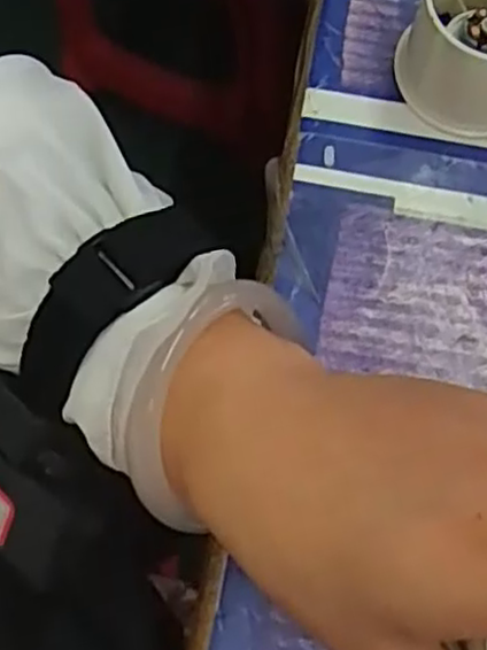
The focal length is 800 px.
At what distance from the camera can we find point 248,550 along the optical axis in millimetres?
223

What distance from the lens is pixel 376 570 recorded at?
20.4 centimetres

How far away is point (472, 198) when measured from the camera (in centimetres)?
28.7

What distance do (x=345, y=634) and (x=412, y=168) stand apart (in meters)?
0.154

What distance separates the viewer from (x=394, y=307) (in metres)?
0.280

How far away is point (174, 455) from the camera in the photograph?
0.740 feet

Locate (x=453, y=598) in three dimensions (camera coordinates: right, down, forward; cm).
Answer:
(4.8, 6.1, 19.9)

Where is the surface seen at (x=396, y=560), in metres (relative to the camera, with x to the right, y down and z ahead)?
(0.036, 0.053, 0.202)

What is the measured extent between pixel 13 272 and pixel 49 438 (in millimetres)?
49

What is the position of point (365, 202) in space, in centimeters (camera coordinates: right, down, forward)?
(4.4, -4.5, 28.7)

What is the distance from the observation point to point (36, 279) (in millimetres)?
241

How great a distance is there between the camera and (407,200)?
28.7cm

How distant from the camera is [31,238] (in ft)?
0.794

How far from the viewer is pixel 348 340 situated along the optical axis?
0.913 feet

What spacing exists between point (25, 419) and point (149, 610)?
0.090 metres
